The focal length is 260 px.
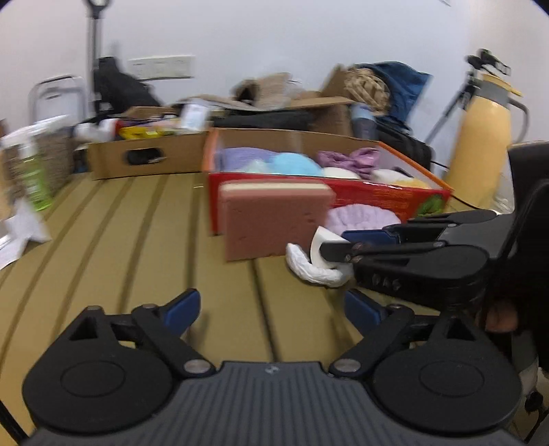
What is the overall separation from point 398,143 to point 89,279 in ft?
2.123

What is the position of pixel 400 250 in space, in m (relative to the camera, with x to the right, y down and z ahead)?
(0.073, 0.012, 0.135)

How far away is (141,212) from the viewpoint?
0.292 meters

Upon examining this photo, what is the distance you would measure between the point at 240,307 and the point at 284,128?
1.275ft

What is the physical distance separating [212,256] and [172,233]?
2.30 inches

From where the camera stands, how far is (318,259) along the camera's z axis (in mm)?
213

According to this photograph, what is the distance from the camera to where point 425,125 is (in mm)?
1070

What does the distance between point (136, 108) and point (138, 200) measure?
1.224 feet

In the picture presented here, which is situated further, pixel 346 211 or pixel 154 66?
pixel 154 66

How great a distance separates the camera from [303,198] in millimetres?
219

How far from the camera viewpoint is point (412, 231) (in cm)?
18.1

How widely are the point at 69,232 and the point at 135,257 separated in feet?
0.377

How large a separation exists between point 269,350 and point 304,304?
52mm

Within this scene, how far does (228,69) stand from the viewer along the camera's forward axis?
801 mm

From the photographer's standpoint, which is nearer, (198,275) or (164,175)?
(198,275)

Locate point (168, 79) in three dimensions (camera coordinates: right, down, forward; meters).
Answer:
(-0.387, -0.551, 0.771)

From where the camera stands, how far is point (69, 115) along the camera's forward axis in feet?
2.307

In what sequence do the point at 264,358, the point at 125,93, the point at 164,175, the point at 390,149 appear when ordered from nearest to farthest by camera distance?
the point at 264,358 → the point at 164,175 → the point at 390,149 → the point at 125,93

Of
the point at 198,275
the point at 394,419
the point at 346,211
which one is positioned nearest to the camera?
the point at 394,419

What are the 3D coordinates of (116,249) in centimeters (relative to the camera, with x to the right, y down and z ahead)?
(-16.2, 2.1, 23.1)

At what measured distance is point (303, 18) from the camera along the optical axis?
2.385 feet

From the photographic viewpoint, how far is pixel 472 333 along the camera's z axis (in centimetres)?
6.1

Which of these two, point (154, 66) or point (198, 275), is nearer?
point (198, 275)
